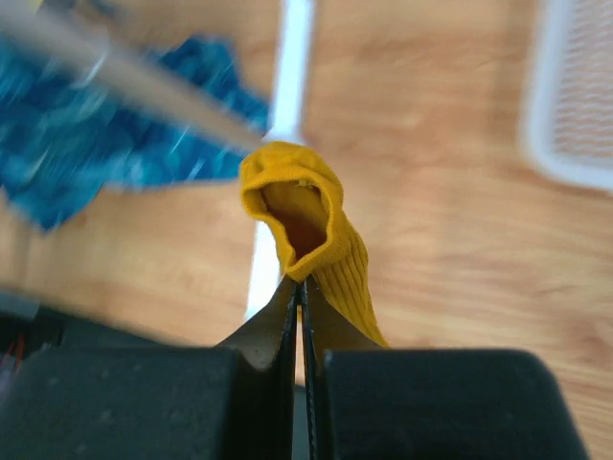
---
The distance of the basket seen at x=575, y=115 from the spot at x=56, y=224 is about 607 mm.
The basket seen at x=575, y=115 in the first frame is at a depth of 330 mm.
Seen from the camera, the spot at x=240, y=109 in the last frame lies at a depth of 419 mm.
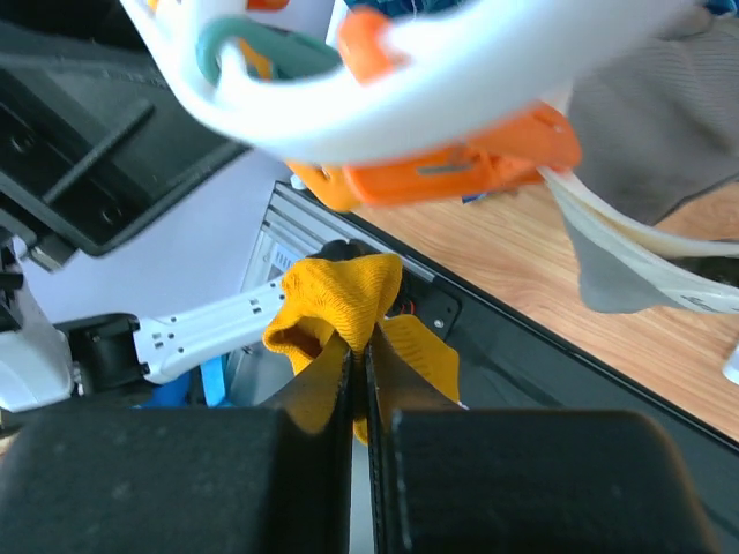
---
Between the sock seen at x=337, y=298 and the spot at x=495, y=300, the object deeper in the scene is the spot at x=495, y=300.
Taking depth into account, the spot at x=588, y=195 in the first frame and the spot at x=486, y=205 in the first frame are 87 mm apart.
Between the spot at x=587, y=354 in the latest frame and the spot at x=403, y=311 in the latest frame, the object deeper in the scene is the spot at x=403, y=311 in the latest frame.
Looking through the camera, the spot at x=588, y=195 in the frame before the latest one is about 334 mm away.
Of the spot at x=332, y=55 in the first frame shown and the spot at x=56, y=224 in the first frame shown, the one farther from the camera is the spot at x=56, y=224 in the first frame shown.
